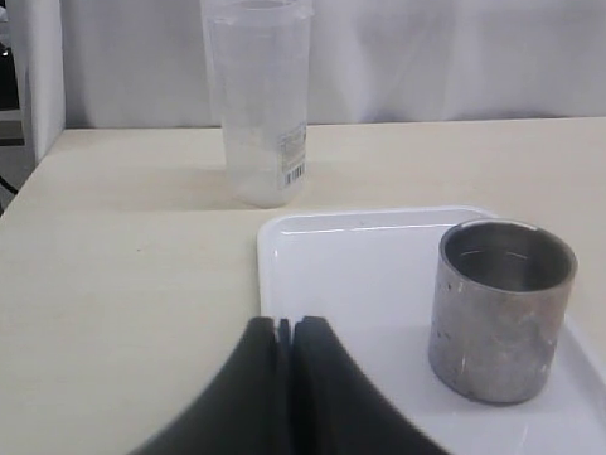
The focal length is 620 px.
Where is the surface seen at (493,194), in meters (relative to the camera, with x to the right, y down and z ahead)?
(0.168, -0.029, 0.551)

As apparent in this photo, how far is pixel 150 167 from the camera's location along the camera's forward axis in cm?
60.3

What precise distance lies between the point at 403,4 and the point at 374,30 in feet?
0.12

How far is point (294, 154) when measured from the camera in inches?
20.39

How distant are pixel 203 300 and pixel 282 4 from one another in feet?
0.81

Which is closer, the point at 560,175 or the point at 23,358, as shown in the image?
the point at 23,358

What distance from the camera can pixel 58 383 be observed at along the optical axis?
365 millimetres

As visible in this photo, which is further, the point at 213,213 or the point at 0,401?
the point at 213,213

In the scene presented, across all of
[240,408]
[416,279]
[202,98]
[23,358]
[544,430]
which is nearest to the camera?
[240,408]

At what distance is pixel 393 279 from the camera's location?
1.460 ft

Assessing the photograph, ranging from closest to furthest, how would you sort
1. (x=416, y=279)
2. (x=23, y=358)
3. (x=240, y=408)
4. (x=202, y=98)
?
(x=240, y=408) < (x=23, y=358) < (x=416, y=279) < (x=202, y=98)

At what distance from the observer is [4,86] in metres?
0.76

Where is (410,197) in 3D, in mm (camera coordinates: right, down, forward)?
(94, -27, 548)

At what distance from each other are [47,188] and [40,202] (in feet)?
0.09

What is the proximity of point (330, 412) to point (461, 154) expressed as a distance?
1.867 feet

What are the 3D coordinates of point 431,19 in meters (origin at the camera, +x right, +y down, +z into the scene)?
(0.130, -0.210, 0.631)

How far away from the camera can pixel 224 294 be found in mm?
434

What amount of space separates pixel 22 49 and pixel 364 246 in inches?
15.22

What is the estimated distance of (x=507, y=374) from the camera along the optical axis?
1.111 feet

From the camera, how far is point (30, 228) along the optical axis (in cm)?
50.9

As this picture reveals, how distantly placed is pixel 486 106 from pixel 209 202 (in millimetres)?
336

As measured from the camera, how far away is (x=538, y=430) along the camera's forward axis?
333 millimetres
